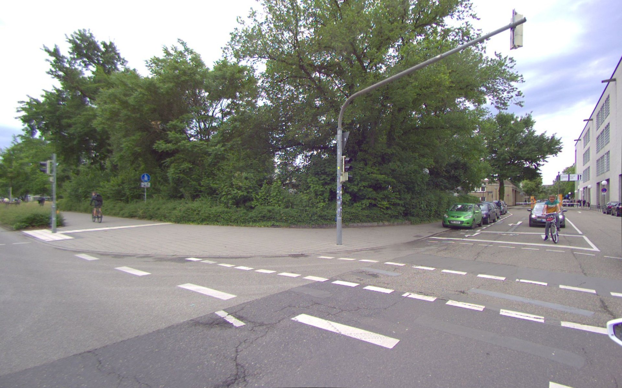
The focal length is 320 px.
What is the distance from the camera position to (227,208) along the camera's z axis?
56.6ft

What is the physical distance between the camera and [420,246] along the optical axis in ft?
34.9

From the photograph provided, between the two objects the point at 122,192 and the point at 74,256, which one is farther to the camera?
the point at 122,192

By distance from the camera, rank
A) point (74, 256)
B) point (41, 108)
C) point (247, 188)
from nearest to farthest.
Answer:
point (74, 256) < point (247, 188) < point (41, 108)

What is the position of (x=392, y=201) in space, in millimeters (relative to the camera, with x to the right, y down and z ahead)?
(4979, 332, 20041)

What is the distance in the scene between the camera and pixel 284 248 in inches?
401

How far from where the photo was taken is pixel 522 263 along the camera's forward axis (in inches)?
308

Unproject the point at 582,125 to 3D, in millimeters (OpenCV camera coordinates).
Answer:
(65828, -16594, 77969)

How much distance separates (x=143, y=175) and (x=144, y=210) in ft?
10.7

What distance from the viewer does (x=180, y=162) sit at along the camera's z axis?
23131 mm

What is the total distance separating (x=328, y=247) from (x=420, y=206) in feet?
42.9

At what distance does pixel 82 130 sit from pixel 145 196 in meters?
15.9

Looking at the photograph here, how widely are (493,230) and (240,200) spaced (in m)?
13.4

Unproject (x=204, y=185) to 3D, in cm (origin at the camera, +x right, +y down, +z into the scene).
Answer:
(-672, -63, 1965)

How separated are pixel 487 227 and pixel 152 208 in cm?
2015

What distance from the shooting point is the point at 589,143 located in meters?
66.4

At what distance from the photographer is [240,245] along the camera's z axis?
10248mm

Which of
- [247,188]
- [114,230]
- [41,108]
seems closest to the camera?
[114,230]

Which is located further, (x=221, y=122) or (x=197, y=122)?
(x=197, y=122)

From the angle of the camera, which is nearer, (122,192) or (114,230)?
(114,230)

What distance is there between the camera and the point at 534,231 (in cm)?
1496

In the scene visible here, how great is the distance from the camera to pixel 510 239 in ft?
40.6

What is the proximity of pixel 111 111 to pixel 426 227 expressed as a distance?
895 inches
